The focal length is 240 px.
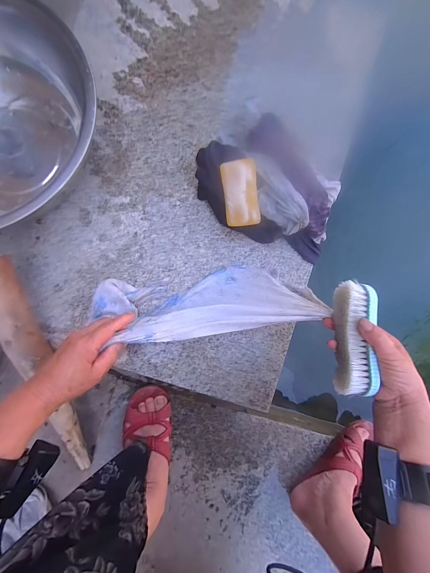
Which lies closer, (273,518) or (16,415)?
(16,415)

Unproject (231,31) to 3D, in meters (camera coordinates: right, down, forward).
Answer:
(0.035, -0.541, 0.512)

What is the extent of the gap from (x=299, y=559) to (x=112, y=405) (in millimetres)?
550

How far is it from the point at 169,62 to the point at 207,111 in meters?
0.13

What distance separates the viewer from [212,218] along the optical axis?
0.48 metres

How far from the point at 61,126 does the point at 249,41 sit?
0.43 metres

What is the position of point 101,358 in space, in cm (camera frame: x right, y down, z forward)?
(-15.5, 9.8, 33.0)

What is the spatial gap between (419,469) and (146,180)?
1.912ft

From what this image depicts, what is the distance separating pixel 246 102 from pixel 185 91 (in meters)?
0.13

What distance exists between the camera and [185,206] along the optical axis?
47.4 centimetres

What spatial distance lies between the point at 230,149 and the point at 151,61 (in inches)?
10.41

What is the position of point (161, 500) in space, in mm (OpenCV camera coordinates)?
(-96, 385, 434)

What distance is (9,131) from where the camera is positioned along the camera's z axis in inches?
18.13

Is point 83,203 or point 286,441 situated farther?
point 286,441

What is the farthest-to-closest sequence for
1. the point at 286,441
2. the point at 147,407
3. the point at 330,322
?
the point at 286,441, the point at 147,407, the point at 330,322

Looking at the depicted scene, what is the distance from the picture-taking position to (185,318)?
1.328 feet

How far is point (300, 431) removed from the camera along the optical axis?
55.7 cm

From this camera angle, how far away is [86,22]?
1.571 feet

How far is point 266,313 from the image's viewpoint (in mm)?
400

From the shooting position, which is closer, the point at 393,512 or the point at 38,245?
the point at 393,512

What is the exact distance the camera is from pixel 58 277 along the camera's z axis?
1.469 feet

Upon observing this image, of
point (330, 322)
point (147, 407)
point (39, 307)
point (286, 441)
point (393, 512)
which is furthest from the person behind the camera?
point (286, 441)

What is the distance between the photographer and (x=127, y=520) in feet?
1.09
